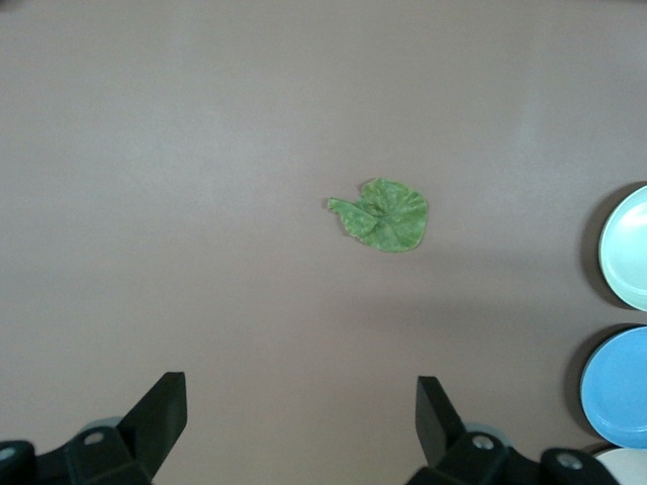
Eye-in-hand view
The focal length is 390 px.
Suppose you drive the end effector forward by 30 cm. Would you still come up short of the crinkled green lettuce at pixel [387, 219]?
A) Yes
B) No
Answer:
A
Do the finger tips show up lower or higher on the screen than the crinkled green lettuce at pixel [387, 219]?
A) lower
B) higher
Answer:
A
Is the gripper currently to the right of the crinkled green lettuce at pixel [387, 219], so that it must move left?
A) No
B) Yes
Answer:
A
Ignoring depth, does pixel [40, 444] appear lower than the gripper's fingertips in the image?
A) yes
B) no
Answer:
A
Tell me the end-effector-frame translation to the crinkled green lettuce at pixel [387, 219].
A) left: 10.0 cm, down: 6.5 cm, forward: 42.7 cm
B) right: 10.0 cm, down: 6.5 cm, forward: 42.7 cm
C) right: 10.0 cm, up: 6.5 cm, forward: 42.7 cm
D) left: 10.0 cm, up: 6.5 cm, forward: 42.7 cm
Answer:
C
